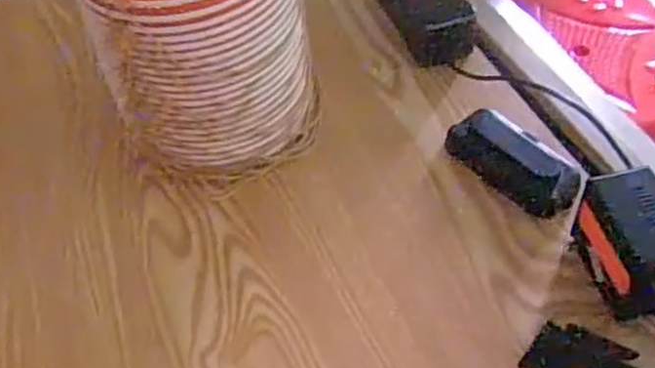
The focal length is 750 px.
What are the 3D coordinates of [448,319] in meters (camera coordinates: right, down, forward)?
(0.084, 0.094, 0.526)

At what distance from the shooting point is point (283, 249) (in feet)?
1.860

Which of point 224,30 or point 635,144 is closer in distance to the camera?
point 224,30

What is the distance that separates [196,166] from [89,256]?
10.8cm

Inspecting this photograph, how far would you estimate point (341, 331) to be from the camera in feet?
1.719

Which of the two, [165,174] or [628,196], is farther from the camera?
[165,174]

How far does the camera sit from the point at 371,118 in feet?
2.104

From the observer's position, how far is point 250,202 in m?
0.591

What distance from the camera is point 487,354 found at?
507mm

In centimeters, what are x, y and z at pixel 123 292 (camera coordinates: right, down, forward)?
(-14.9, 7.9, 55.0)

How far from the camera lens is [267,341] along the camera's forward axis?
0.521 m

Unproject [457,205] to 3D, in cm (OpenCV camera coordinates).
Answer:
(10.1, 1.7, 58.6)

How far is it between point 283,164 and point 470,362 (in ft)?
0.711

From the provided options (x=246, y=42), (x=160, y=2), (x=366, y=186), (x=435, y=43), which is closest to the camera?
(x=160, y=2)

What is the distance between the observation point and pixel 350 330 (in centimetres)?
52.3

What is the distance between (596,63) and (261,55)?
568mm

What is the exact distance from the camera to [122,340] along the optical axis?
1.724 feet

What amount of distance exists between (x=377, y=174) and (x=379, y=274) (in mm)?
93

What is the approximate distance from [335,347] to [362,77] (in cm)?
26.4

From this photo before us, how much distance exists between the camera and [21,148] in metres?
0.640

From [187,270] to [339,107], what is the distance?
0.196 metres

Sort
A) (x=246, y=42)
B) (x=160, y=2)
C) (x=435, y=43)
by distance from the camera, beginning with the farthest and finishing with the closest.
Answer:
(x=435, y=43)
(x=246, y=42)
(x=160, y=2)

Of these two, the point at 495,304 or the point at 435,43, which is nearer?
the point at 495,304
